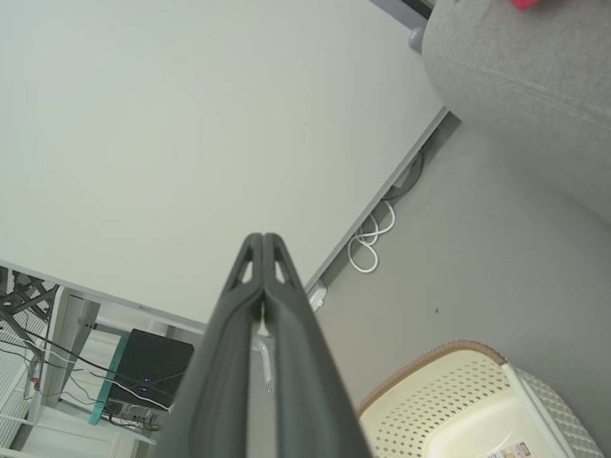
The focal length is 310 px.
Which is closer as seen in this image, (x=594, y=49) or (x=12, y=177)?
(x=594, y=49)

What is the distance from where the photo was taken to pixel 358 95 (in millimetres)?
679

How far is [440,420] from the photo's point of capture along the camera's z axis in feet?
1.70

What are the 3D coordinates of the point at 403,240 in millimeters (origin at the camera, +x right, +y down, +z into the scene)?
(236, 27, 792)

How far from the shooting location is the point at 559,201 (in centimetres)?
52.5

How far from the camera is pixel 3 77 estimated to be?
0.53 metres

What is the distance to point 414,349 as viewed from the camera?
0.65 metres

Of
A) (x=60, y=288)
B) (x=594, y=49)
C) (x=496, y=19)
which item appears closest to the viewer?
(x=594, y=49)

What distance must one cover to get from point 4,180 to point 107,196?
0.780 ft

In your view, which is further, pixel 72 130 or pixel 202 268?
pixel 202 268

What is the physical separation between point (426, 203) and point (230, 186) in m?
0.47

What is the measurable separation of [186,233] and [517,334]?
0.71m

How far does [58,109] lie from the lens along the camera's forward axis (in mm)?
578

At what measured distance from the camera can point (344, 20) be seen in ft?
1.96

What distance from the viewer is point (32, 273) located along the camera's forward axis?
0.78 meters

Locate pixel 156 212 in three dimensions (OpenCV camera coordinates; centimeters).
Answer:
(-37.4, -4.1, 74.5)

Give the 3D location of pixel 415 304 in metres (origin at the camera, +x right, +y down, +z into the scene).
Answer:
(0.230, 0.159, 0.687)

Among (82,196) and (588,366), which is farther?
(82,196)

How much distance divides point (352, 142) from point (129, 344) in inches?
71.50

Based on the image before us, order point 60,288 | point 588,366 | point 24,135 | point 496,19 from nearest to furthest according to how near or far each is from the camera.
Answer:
point 496,19 < point 588,366 < point 24,135 < point 60,288

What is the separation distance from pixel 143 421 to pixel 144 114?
1.83m

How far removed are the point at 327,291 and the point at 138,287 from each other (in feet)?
1.88

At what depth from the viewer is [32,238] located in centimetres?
72.2
